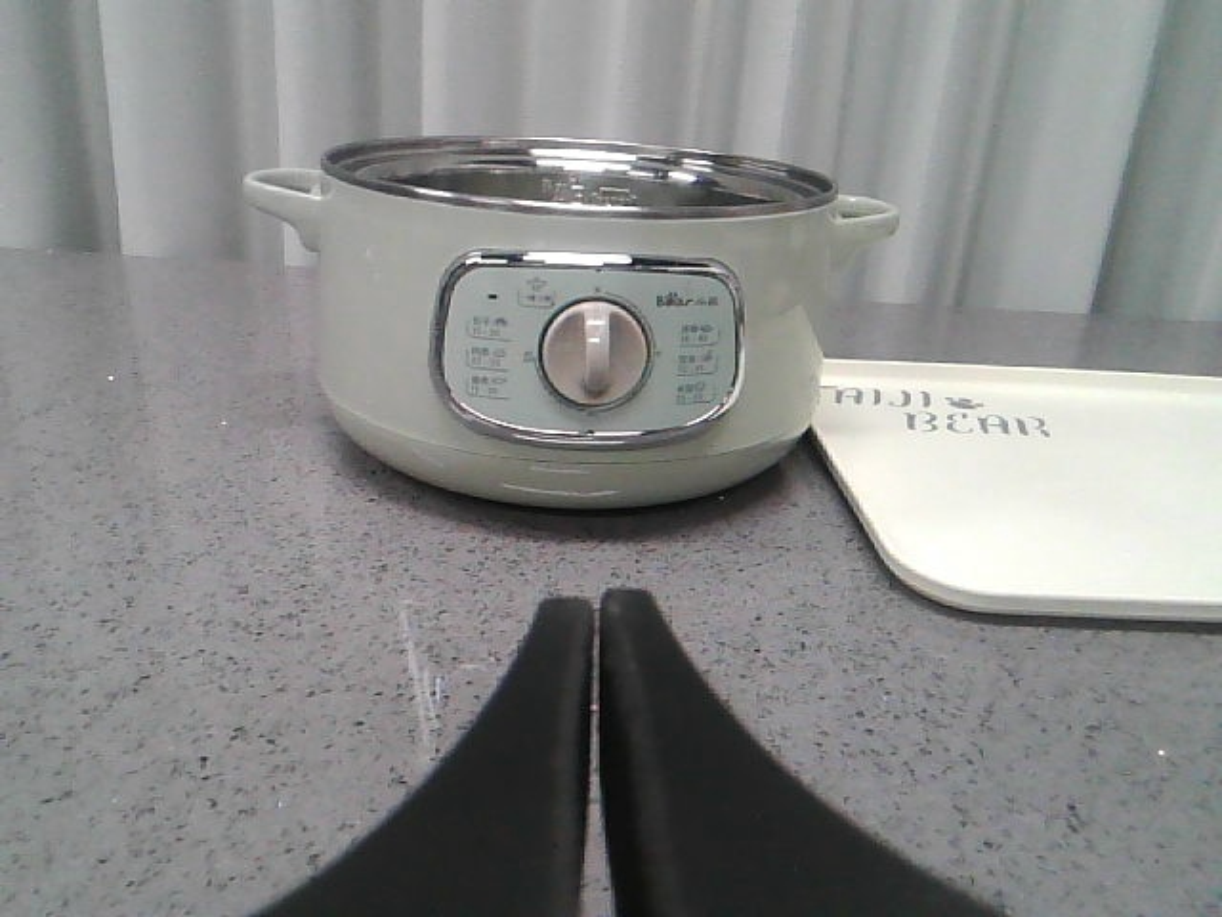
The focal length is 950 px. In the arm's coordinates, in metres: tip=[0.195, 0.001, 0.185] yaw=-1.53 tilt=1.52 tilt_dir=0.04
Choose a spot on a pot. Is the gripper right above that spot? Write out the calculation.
Pot: at (583, 318)
Spot straight below the gripper: below the image
Gap right in the image ≈ 0.002 m
Gap up in the image ≈ 0.223 m
Image right, in the arm's axes = (cos(yaw), sin(yaw)) = (cos(-1.53), sin(-1.53)) = (0.041, -0.999)
Image up, in the arm's axes = (-sin(yaw), cos(yaw)) = (0.999, 0.041)
Move = gap right × image right + gap up × image up = 0.002 × (0.041, -0.999) + 0.223 × (0.999, 0.041) = (0.223, 0.007) m
Target = tip + move = (0.195, 0.001) + (0.223, 0.007) = (0.418, 0.008) m
Length of the move = √(0.223² + 0.007²) = 0.223 m
Lined up (within 0.02 m)? 0.223 ≥ 0.02, so no
